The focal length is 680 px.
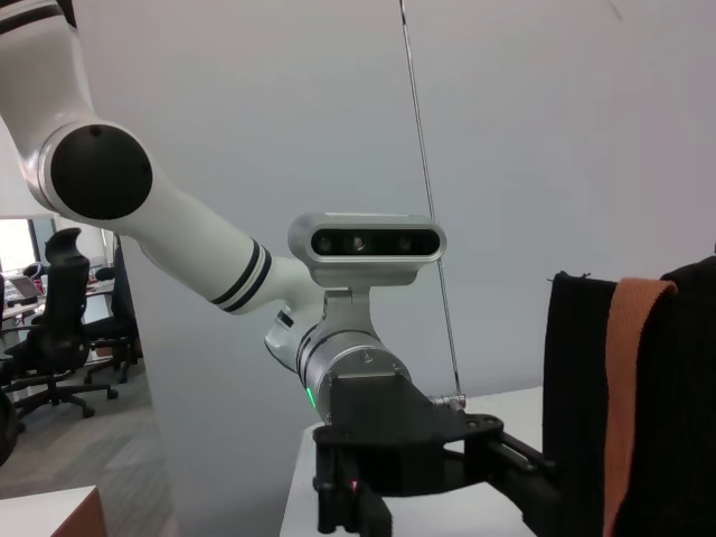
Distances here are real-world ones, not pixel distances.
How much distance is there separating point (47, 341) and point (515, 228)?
3717 mm

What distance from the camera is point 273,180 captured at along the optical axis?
82.4cm

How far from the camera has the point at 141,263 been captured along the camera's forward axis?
2.788 ft

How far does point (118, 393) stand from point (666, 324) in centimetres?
428.2

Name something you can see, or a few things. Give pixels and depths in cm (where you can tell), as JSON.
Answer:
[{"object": "office chair", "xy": [55, 323], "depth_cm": 391.4}, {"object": "bag", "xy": [671, 403]}]

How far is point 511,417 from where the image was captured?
2.341 feet

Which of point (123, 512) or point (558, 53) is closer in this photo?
point (558, 53)

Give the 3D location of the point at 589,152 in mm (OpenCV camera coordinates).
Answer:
(262, -138, 801)

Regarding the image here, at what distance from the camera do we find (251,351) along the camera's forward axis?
85.7 cm

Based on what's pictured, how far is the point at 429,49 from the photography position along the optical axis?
79.8cm

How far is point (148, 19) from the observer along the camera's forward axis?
2.639 ft

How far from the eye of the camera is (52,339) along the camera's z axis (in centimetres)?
391.8

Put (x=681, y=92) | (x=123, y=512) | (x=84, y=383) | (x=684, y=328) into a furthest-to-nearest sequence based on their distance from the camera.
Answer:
(x=84, y=383) → (x=123, y=512) → (x=681, y=92) → (x=684, y=328)

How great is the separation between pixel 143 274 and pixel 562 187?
523 mm

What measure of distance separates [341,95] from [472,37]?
0.17m

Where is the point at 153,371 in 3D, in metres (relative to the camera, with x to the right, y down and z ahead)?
(-0.270, 0.130, 0.869)

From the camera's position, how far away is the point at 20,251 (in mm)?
4844
